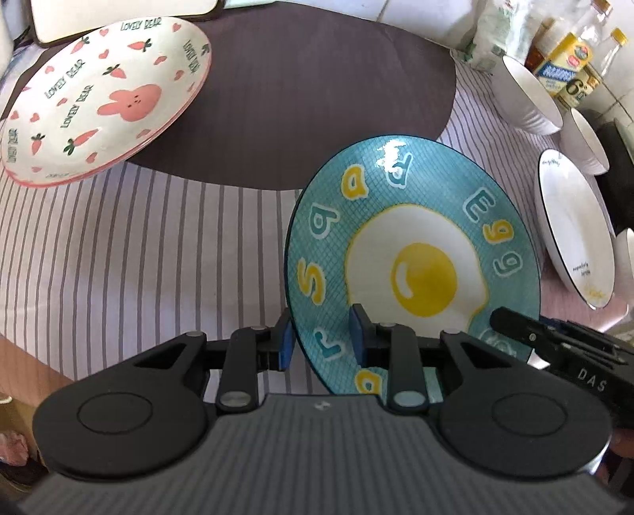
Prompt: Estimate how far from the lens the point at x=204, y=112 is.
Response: ~19.0 cm

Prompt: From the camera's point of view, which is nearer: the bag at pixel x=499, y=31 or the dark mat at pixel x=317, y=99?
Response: The dark mat

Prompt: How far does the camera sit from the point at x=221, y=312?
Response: ~15.5 cm

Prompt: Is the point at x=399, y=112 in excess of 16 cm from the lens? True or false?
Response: True

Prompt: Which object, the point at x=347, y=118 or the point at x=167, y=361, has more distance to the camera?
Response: The point at x=347, y=118

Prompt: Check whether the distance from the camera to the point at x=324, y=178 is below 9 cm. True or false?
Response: False

